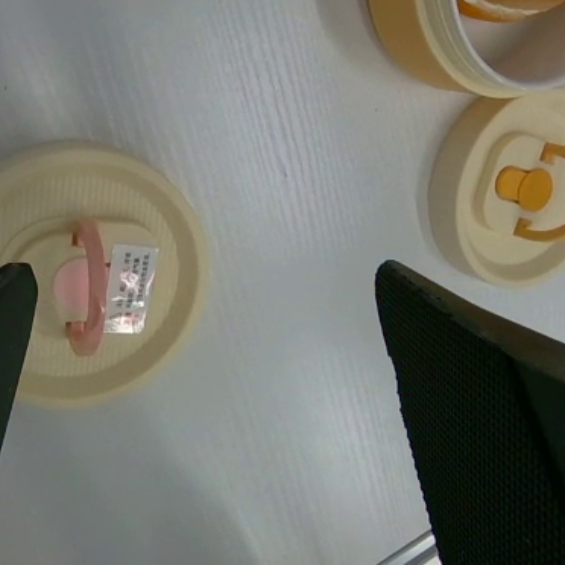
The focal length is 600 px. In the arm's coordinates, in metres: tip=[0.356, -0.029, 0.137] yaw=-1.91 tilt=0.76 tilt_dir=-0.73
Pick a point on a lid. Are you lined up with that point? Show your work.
Lid: pixel (85, 214)
Going straight down, the gripper lands at: (117, 204)
Error right in the picture ≈ -0.013 m
Error up in the picture ≈ -0.003 m
Picture right, in the arm's axes = (cos(yaw), sin(yaw)) = (cos(-1.91), sin(-1.91)) = (-0.333, -0.943)
Picture up, in the arm's axes = (-sin(yaw), cos(yaw)) = (0.943, -0.333)
Move = error right * picture right + error up * picture up = -0.013 * (-0.333, -0.943) + (-0.003) * (0.943, -0.333) = (0.002, 0.013) m
Target = tip + move = (0.356, -0.029) + (0.002, 0.013) = (0.358, -0.016) m
Length of the move = sqrt(0.002^2 + 0.013^2) = 0.013 m
Lined up (within 0.02 m)? 0.013 < 0.02, so yes
